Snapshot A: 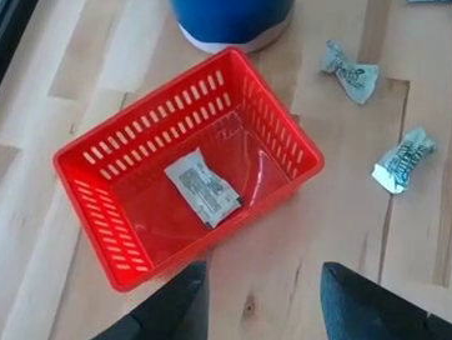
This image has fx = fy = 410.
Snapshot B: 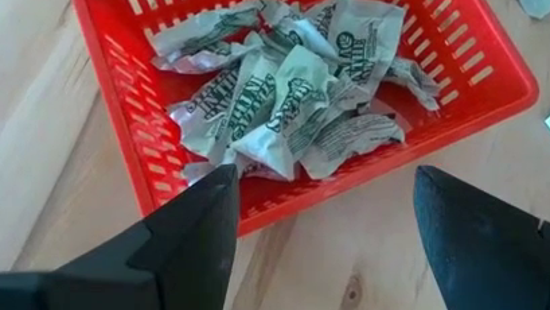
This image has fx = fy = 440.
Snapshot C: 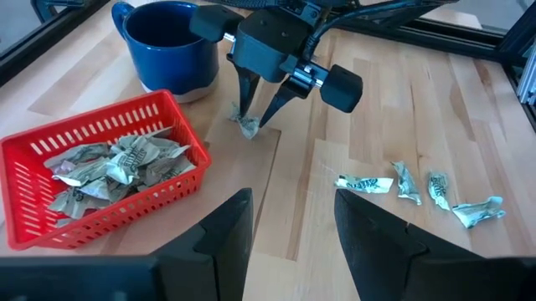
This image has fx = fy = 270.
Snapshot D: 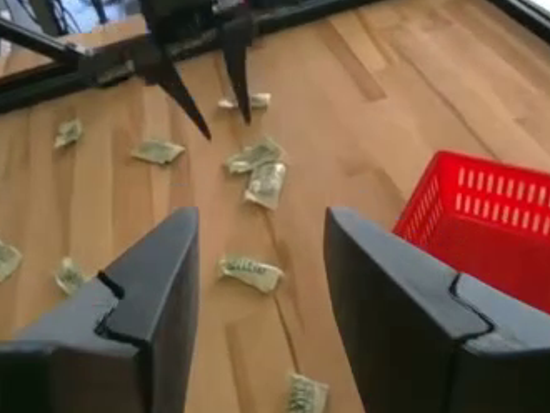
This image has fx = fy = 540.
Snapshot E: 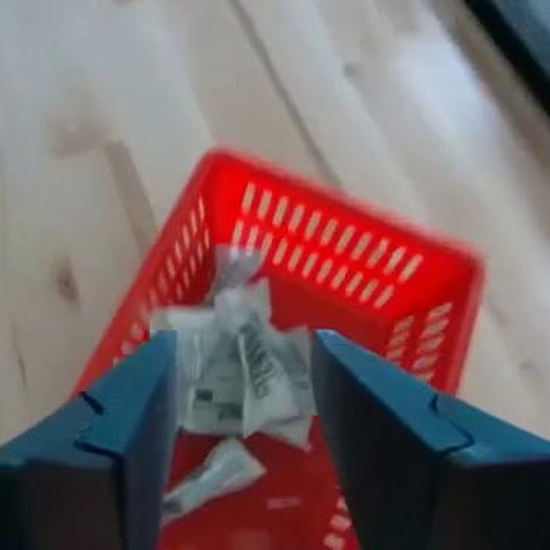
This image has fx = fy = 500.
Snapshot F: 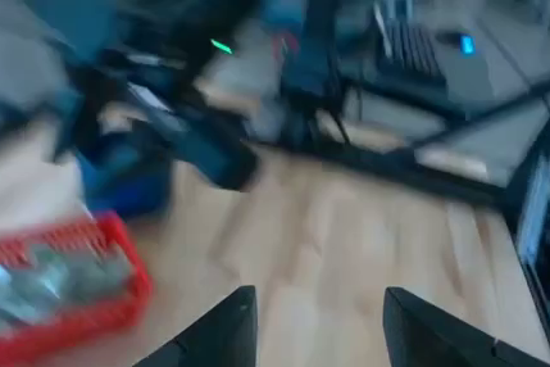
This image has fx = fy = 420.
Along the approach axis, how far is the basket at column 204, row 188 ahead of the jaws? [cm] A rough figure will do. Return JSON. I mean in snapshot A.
{"estimate_cm": 20}

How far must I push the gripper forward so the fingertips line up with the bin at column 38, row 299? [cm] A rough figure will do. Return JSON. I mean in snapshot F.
{"estimate_cm": 19}

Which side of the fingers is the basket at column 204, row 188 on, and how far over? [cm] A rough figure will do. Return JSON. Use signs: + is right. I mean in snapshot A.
{"right_cm": -3}

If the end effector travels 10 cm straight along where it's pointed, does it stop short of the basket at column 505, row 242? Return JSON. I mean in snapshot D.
{"estimate": true}

